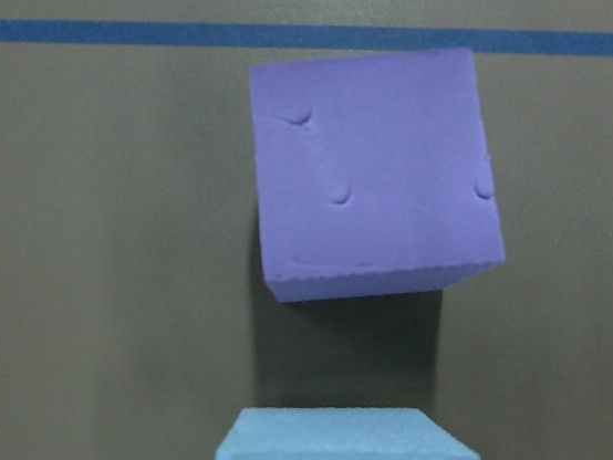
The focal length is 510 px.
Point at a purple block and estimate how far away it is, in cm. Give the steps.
Pixel: (377, 205)
Endpoints: (257, 185), (489, 164)
Apparent size = sqrt((489 - 257)^2 + (185 - 164)^2) = 233 px
Actual size ≈ 6.1 cm
Distance from the camera = focal length * actual size / apparent size = 510 * 6.1 / 233 = 13.4 cm
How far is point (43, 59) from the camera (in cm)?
20.6
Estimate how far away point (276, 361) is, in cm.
18.5
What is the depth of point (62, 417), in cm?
18.4
